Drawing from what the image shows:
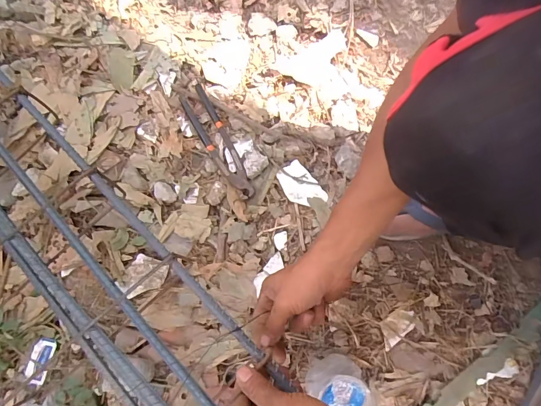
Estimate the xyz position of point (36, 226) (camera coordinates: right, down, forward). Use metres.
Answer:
(-0.363, 0.036, 0.581)

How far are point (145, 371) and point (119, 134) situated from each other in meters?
0.367

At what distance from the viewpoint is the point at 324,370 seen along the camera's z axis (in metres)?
0.496

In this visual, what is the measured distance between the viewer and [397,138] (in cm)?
21.8

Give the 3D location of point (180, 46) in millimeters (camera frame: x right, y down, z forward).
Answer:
(-158, -275, 658)

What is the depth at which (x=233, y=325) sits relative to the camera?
0.388 metres

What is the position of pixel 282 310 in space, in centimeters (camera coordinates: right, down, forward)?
(1.3, 11.8, 41.0)

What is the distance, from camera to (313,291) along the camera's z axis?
411 mm

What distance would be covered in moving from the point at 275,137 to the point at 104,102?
29.3cm

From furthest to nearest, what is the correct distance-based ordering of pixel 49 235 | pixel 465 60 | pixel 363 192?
1. pixel 49 235
2. pixel 363 192
3. pixel 465 60

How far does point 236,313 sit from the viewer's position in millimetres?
528

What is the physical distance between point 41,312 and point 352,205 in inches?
18.77

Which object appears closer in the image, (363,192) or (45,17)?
(363,192)

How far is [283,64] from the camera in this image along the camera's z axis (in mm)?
637

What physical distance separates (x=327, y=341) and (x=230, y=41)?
52.1 centimetres

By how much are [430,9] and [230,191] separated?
1.561ft

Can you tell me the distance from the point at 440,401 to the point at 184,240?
416 millimetres

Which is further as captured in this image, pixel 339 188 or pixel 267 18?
pixel 267 18

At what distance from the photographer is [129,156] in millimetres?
613

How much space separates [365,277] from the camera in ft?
1.791

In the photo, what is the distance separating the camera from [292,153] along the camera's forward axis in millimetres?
597

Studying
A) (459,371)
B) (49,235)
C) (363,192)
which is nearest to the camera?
(363,192)
